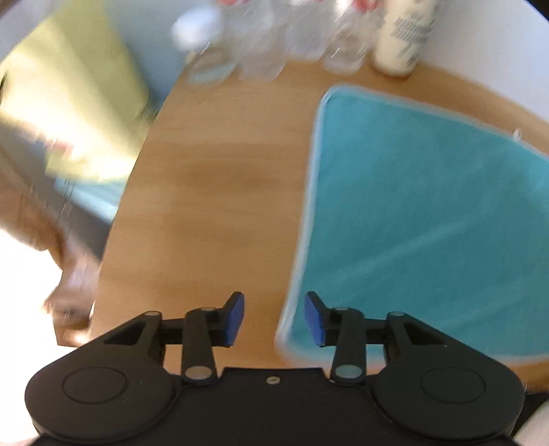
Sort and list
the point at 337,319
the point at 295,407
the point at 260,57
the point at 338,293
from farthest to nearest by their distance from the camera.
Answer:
the point at 260,57, the point at 338,293, the point at 337,319, the point at 295,407

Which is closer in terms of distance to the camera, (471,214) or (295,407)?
(295,407)

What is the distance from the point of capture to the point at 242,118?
28.0 centimetres

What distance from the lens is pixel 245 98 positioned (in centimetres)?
29.0

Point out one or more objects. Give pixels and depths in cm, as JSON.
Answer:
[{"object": "teal towel", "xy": [429, 220], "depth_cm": 23.4}, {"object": "cream bottle", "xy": [401, 38], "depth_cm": 21.6}, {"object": "wooden table", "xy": [213, 192], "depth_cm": 25.5}]

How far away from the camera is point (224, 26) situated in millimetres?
219

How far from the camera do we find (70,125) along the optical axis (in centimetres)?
25.5

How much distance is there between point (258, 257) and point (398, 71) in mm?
313

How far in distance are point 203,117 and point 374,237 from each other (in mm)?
242

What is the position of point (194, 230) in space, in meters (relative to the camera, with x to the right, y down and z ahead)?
(-0.080, -0.004, 0.245)

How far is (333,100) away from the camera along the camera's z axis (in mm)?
283

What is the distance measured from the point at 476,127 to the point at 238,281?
15.38 inches

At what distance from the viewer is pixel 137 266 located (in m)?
0.238

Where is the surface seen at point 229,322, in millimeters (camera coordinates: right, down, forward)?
(-18, 34, 93)

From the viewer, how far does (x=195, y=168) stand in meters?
0.265

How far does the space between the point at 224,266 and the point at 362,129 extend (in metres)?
0.215

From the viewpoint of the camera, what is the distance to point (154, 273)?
0.769 ft

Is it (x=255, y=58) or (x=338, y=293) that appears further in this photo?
(x=255, y=58)
